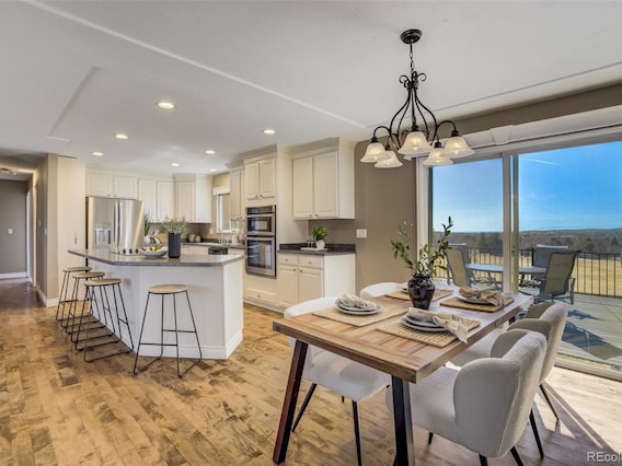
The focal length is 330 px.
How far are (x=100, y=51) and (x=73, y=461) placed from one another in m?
2.45

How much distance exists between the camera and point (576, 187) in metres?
3.02

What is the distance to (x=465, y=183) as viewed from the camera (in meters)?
3.68

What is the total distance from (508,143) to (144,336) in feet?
13.3

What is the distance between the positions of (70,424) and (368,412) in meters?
1.91

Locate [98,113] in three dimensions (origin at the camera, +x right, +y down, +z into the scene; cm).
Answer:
(-218, -122, 333)

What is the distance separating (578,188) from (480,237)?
3.08 feet

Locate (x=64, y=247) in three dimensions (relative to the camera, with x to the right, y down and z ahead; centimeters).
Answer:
(-395, 24, 520)

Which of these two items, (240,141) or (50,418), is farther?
(240,141)

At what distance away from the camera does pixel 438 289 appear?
2621mm

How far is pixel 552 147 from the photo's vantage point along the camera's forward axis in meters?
3.11

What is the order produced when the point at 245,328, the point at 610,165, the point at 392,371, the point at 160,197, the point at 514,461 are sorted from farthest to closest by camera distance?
the point at 160,197, the point at 245,328, the point at 610,165, the point at 514,461, the point at 392,371

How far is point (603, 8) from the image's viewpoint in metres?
1.81

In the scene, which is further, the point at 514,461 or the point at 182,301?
the point at 182,301

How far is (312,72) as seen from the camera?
2481mm

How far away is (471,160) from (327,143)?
1774mm

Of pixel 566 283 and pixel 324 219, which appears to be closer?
pixel 566 283

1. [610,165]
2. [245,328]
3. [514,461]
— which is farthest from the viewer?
[245,328]

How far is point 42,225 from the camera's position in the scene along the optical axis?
558cm

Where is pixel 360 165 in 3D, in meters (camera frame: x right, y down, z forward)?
(0.68, -0.92, 4.50)

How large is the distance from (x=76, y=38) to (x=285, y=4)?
1337mm

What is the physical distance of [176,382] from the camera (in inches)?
103

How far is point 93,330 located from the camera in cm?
393
